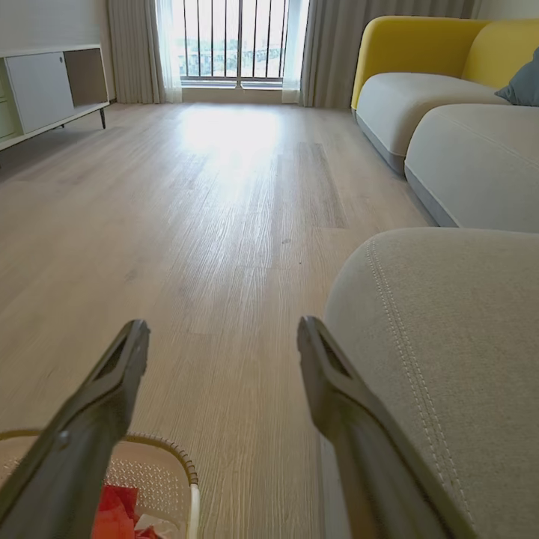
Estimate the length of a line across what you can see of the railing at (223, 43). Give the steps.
Physical size ≈ 94.2 cm
Edge pixels: (183, 43), (286, 43)
Apparent size = 286 - 183 = 103 px
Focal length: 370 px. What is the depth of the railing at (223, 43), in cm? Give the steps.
Distance = focal length · physical size / apparent size = 370 · 94.2 / 103 = 338.4 cm
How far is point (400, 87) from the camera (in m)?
1.820
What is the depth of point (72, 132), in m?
2.618
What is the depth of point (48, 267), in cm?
110.0
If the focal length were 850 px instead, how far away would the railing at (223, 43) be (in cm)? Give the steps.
Distance = focal length · physical size / apparent size = 850 · 94.2 / 103 = 777.4 cm
